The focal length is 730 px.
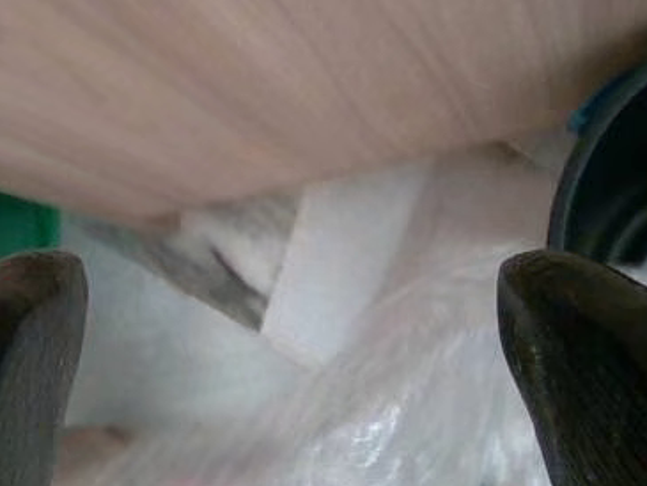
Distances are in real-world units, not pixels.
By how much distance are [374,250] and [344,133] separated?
21.9cm

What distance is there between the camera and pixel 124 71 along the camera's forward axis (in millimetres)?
392

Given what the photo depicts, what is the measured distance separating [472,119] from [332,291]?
0.871ft

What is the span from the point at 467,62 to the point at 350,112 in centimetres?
9.4

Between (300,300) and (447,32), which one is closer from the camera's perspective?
(447,32)

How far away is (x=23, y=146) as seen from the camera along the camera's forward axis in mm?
478

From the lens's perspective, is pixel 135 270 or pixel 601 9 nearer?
pixel 601 9

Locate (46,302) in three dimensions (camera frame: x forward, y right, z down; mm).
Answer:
(77, -31, 7)

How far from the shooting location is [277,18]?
36.1cm

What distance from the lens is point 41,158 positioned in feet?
1.668

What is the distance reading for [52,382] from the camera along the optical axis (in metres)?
0.082

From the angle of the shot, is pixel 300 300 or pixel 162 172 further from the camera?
pixel 300 300

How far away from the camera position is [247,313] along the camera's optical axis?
0.793 metres

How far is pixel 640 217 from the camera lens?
0.635 metres

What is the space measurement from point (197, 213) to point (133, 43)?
474 millimetres

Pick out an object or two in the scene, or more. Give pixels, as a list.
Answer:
- plastic wrap (380,419)

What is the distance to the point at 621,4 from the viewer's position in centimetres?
40.9

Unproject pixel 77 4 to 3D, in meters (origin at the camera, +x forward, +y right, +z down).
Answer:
(0.314, -0.113, -0.110)
